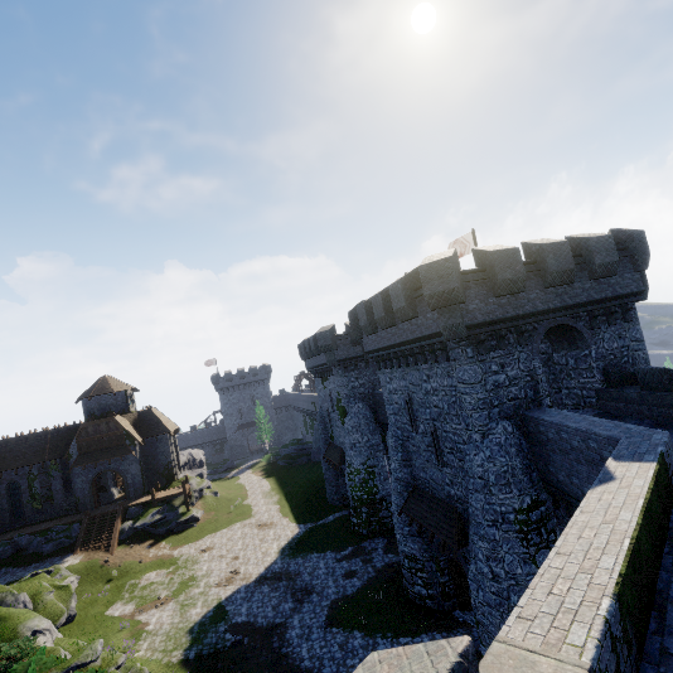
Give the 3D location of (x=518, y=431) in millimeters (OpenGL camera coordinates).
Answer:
(7319, -3822, -15893)

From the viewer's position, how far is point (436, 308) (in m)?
15.7

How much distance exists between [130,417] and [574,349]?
153 ft

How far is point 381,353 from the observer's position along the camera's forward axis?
74.8 feet

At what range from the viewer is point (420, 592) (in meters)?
22.1

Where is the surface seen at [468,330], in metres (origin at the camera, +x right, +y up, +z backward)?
(5.20, 0.21, -15.64)

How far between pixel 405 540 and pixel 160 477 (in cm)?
3476

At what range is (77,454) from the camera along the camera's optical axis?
1697 inches

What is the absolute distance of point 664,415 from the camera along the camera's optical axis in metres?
14.0

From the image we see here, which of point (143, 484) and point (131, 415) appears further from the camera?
point (131, 415)

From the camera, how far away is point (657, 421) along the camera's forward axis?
1435 centimetres

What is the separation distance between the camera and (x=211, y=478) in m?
65.4

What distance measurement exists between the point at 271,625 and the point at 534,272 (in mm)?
23704

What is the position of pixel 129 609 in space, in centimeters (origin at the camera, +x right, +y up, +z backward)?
(-1416, -1875, -2827)

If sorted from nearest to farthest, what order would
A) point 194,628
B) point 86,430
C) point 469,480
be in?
point 469,480
point 194,628
point 86,430

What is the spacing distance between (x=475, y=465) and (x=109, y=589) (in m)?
31.7

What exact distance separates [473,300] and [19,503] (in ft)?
171

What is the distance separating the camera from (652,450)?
29.3 feet

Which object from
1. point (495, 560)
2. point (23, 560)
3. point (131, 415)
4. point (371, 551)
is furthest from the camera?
point (131, 415)

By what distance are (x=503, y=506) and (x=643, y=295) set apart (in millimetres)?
11868

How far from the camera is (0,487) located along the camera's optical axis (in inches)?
1720

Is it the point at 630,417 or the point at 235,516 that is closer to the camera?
the point at 630,417
